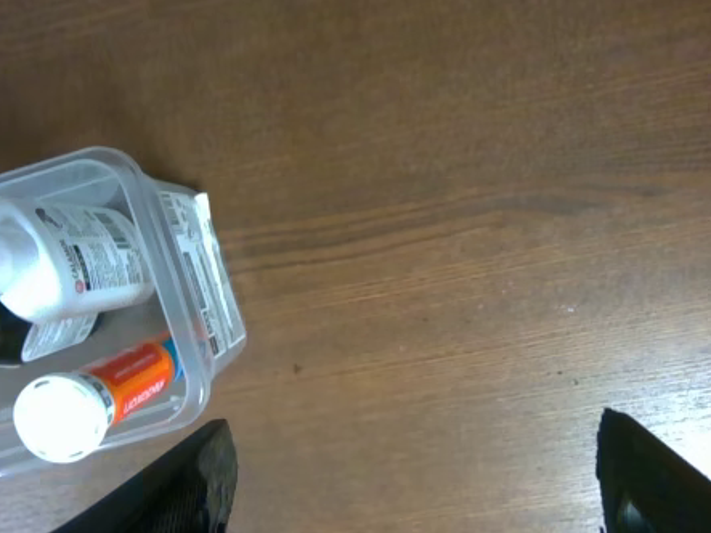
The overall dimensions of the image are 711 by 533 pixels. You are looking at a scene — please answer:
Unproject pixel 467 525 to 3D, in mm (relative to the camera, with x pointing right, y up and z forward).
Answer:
(74, -169, 336)

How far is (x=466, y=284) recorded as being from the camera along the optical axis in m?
0.321

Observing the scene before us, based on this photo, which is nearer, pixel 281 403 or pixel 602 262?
pixel 602 262

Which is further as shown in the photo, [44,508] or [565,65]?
[44,508]

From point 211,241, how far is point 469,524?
244 millimetres

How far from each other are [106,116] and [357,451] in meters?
0.268

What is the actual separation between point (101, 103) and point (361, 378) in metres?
0.240

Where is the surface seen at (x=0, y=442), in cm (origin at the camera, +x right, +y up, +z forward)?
(-23.9, -11.9, 37.1)

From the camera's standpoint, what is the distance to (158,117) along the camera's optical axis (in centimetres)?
33.6

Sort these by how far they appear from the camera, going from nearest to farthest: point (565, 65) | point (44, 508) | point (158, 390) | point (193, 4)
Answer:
point (158, 390)
point (565, 65)
point (193, 4)
point (44, 508)

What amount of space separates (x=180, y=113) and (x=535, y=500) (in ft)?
1.097

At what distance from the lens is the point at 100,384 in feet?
0.718

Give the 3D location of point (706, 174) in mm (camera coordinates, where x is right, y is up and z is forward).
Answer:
(213, 56, 297)

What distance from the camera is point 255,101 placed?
12.88 inches

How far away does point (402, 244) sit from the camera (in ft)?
1.062

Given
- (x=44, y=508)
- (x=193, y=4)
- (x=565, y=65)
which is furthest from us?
(x=44, y=508)

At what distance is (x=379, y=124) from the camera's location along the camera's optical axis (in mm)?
319

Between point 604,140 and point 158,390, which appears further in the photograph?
point 604,140

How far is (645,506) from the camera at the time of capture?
7.3 cm

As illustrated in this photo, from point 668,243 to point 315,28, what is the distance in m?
0.253

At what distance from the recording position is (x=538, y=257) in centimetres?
31.4

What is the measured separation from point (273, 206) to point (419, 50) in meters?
0.131

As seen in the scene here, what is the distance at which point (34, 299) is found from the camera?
9.68 inches
